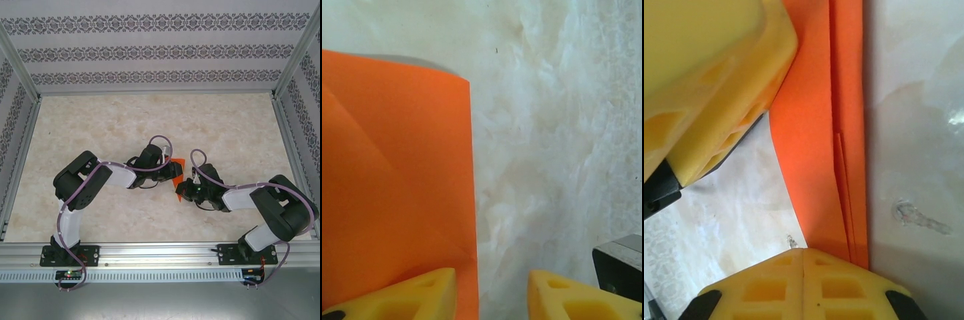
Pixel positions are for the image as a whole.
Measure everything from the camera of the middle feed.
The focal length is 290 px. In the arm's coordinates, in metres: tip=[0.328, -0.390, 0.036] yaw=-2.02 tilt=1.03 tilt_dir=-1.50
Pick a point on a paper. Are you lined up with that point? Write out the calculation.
Paper: at (370, 161)
Where the gripper would land if it went straight down: (455, 272)
Error right in the image ~ -0.032 m
Error up in the image ~ 0.039 m
Image right, in the arm's axes = (cos(yaw), sin(yaw)) = (cos(-2.02), sin(-2.02)) = (-0.434, -0.901)
Image up, in the arm's axes = (-sin(yaw), cos(yaw)) = (0.901, -0.434)
Move = error right * image right + error up * image up = -0.032 * (-0.434, -0.901) + 0.039 * (0.901, -0.434) = (0.049, 0.012) m
Target = tip + move = (0.328, -0.390) + (0.049, 0.012) = (0.377, -0.378) m
Distance to move = sqrt(0.049**2 + 0.012**2) = 0.050 m
Lined up (within 0.02 m)? 0.050 >= 0.02, so no
